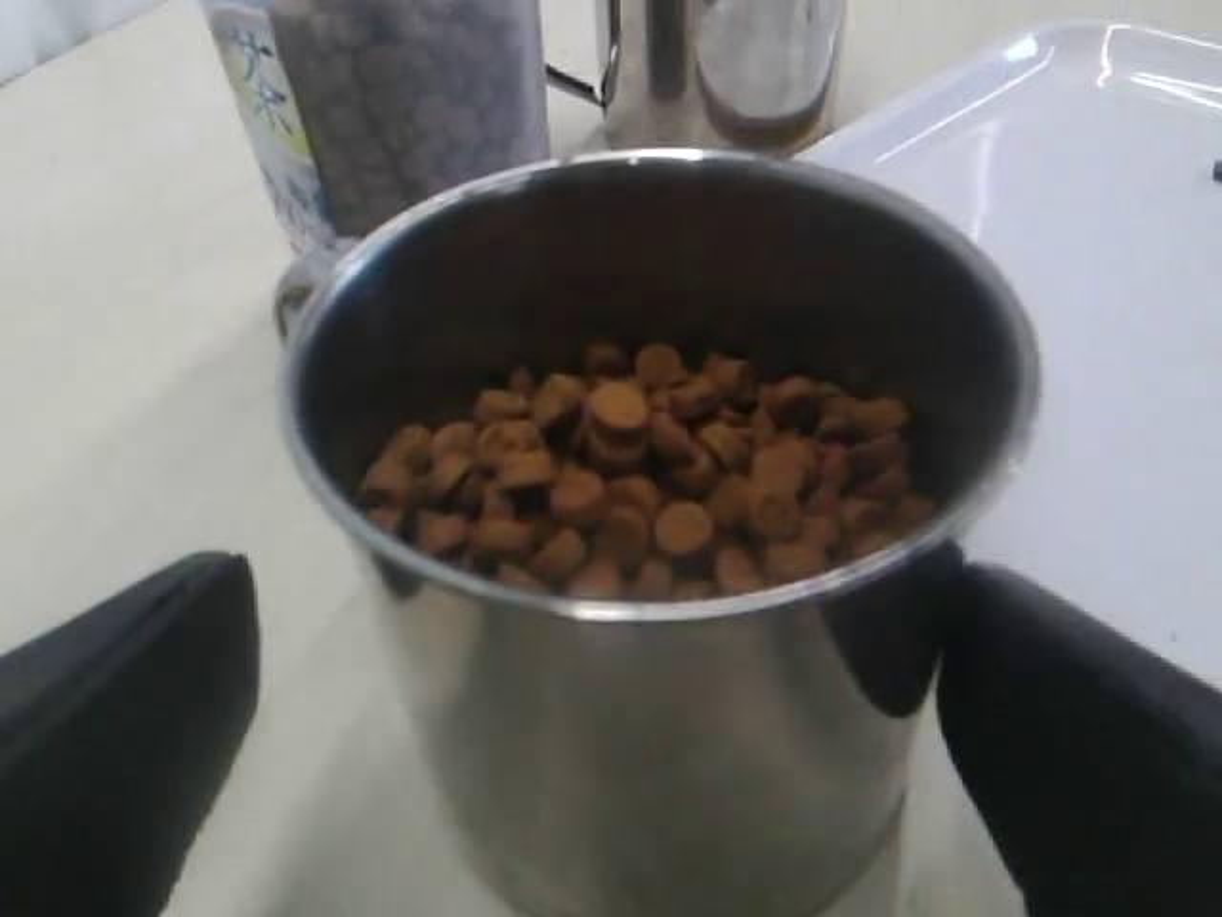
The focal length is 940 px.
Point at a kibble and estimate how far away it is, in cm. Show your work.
Pixel: (634, 476)
Endpoints: (379, 456), (914, 489)
Span in the image = √((914 − 379)² + (489 − 456)²) = 536 px
True span ≈ 7.7 cm
Depth = focal length × true span ÷ span in the image = 940 × 7.7 ÷ 536 = 13.5 cm
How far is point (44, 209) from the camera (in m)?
0.308
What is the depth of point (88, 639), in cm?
8.9
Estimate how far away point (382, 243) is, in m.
0.132
